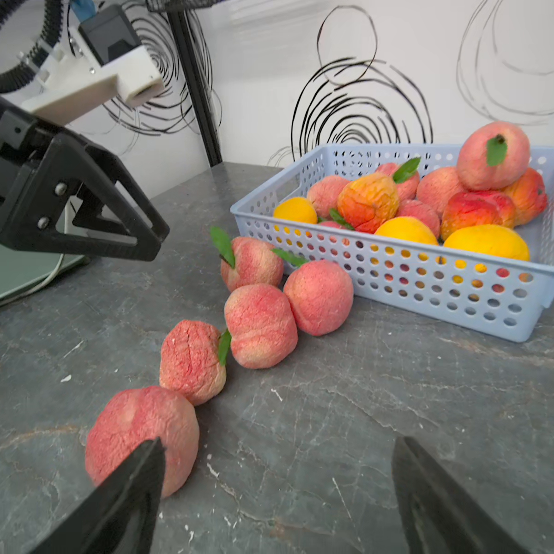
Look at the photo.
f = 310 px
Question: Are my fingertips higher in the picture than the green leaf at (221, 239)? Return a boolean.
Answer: False.

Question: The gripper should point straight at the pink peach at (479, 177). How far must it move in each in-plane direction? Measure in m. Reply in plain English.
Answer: 0.220 meters to the right and 0.025 meters up, then it's aligned.

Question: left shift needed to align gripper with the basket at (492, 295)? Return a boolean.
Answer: false

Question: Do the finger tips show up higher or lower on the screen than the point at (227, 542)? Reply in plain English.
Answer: In the camera image, the finger tips appear higher than the point at (227, 542).

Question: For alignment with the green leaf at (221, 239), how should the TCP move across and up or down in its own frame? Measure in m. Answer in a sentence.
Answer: In the gripper frame, pointing the fingers straight at the green leaf at (221, 239) calls for a shift of 0.065 meters to the left and 0.032 meters down.

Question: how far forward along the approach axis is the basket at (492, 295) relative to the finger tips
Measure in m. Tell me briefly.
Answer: Around 0.161 meters forward.

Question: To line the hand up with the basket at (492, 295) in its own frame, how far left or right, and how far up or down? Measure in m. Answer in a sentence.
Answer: In gripper coordinates, pointing the fingers straight at the basket at (492, 295) calls for a shift of 0.175 meters to the right and 0.040 meters down.

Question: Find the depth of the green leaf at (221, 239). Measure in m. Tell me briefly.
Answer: Around 0.342 meters.

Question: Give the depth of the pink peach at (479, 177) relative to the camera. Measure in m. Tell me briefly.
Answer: 0.342 meters.

